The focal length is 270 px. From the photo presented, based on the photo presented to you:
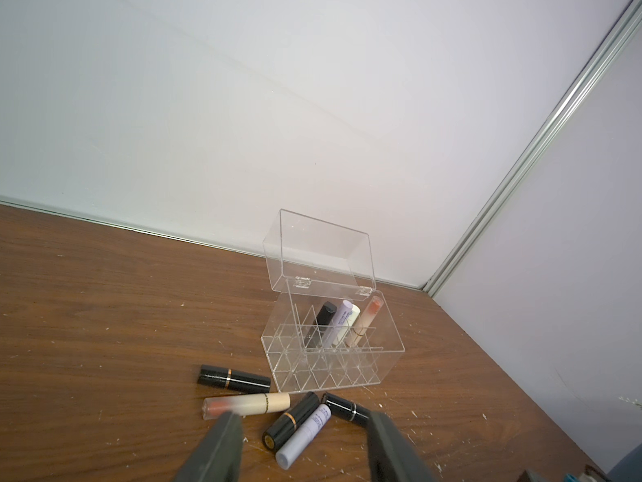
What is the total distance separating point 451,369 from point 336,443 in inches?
14.25

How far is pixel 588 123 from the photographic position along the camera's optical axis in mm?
687

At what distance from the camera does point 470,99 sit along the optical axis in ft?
2.073

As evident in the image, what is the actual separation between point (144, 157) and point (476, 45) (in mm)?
644

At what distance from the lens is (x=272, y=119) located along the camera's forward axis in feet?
1.625

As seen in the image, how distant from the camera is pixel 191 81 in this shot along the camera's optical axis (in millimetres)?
425

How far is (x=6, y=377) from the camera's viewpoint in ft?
0.677

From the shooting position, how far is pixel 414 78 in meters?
0.561

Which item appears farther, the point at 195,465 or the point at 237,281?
the point at 237,281

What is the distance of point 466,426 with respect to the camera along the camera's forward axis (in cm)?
43.5

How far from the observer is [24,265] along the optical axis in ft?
0.990

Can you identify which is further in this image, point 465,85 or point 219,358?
point 465,85

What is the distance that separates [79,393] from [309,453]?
227 millimetres

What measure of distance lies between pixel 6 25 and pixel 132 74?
0.131 meters

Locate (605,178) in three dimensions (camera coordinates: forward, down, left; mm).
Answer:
(640, -122, -599)

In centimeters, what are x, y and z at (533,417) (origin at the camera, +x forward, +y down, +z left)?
(56.8, 33.7, -43.1)

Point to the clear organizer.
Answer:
(333, 347)

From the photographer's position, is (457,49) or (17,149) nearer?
(17,149)
